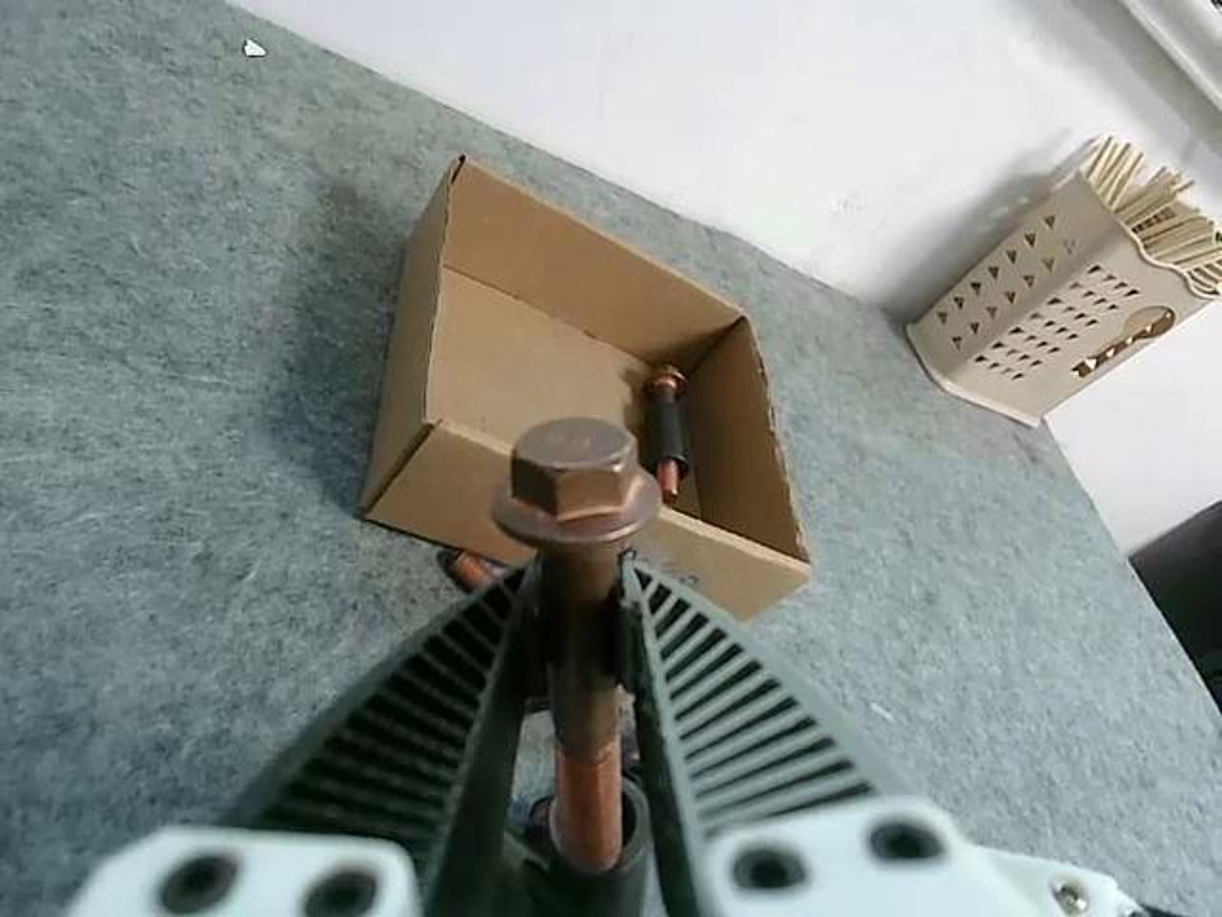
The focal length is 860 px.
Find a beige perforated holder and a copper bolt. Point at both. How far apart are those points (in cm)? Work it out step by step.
Beige perforated holder: pixel (1070, 287), depth ≈ 57.4 cm
Copper bolt: pixel (577, 575), depth ≈ 11.7 cm
Gap in the image plane ≈ 33.5 cm
Depth gap = 57.4 - 11.7 = 45.7 cm
Total distance = sqrt(gap in the image plane^2 + depth gap^2) = sqrt(33.5^2 + 45.7^2) = 56.7 cm
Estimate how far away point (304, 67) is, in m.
0.41
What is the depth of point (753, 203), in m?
0.57
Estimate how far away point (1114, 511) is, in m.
0.97
